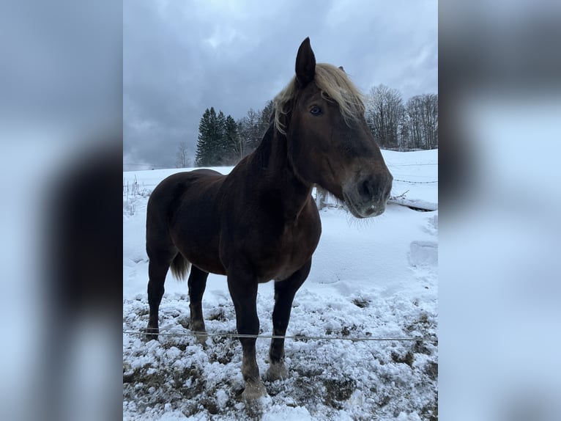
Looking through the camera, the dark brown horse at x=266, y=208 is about 1.95 m away.
